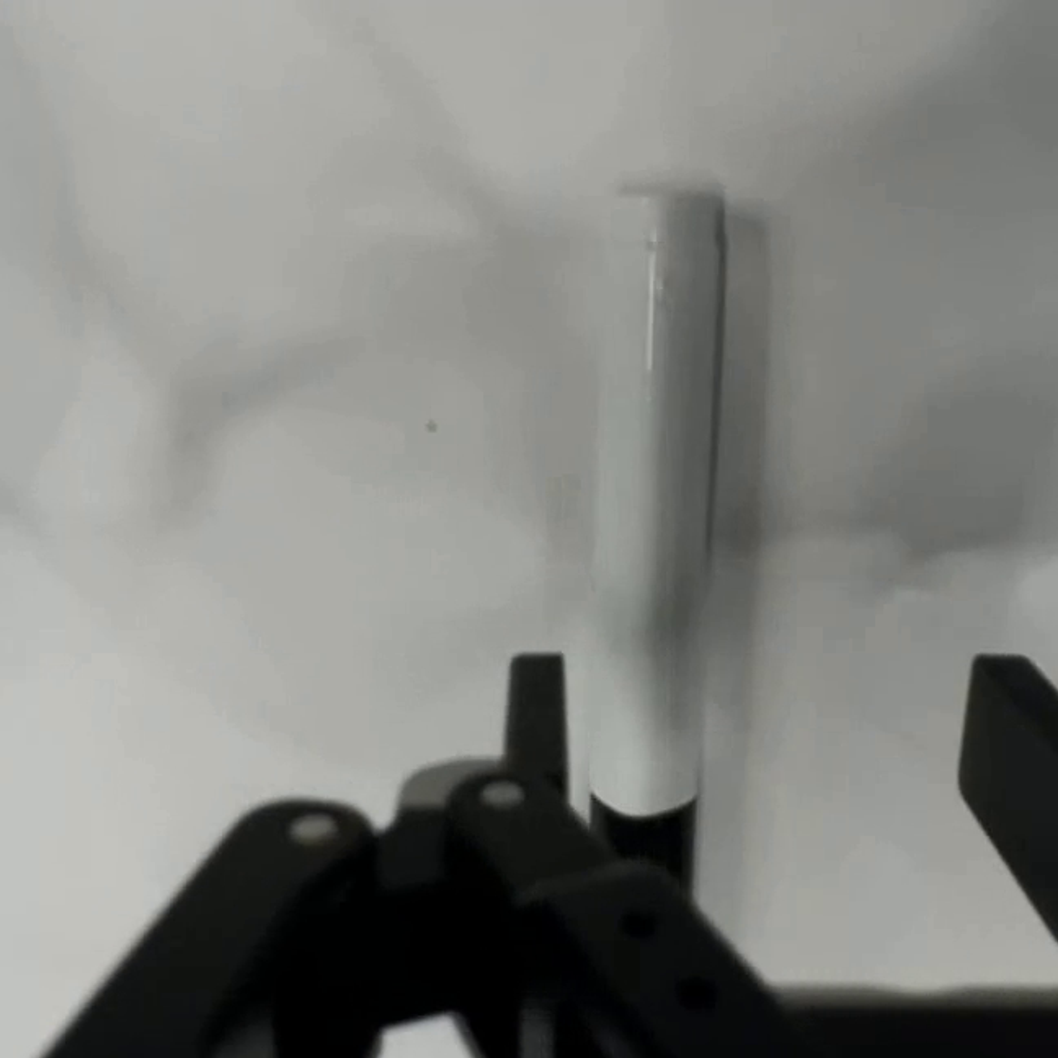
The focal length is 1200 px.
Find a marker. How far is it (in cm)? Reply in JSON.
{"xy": [662, 348], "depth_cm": 19.4}
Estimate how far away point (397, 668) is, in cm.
23.9
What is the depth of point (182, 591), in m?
0.241
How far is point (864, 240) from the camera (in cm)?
19.6
